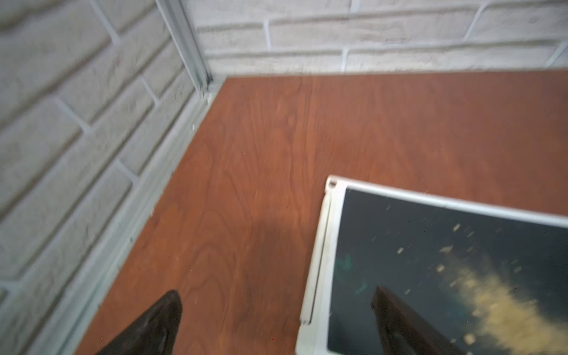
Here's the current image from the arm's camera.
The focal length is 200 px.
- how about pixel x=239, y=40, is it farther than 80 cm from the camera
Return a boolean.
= false
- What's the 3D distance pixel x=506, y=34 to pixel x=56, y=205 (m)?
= 0.644
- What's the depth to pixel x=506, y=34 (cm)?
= 30.7
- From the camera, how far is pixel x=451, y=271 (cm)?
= 16.3
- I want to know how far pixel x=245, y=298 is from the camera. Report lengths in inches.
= 6.9
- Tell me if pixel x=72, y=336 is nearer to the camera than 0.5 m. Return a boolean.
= true
